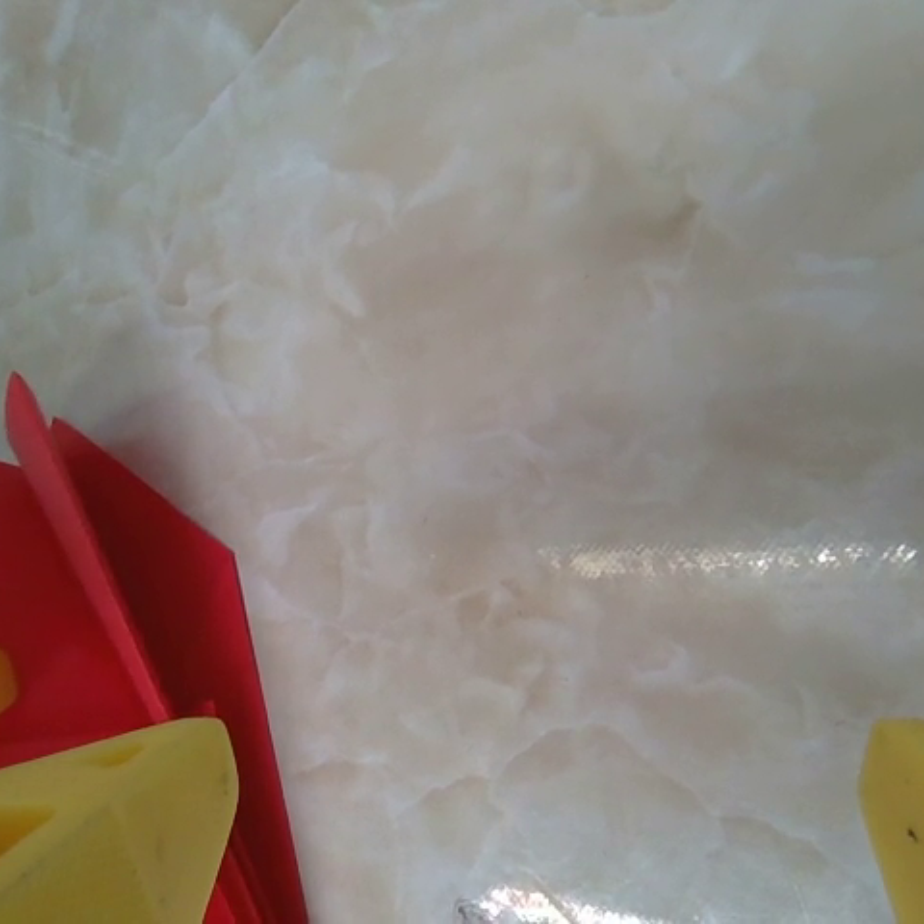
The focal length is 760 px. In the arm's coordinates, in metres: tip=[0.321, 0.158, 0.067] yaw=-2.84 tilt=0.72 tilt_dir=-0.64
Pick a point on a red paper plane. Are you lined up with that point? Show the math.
Red paper plane: at (141, 582)
Where the gripper would land if lowered straight down: (688, 685)
Gap right in the image: about -0.165 m
Gap up in the image: about 0.018 m
Image right, in the arm's axes = (cos(yaw), sin(yaw)) = (cos(-2.84), sin(-2.84)) = (-0.955, -0.297)
Image up, in the arm's axes = (-sin(yaw), cos(yaw)) = (0.297, -0.955)
Move = gap right * image right + gap up * image up = -0.165 * (-0.955, -0.297) + 0.018 * (0.297, -0.955) = (0.163, 0.032) m
Target = tip + move = (0.321, 0.158) + (0.163, 0.032) = (0.484, 0.190) m
Distance to move = sqrt(0.163^2 + 0.032^2) = 0.166 m
Lined up (within 0.02 m)? 0.166 >= 0.02, so no
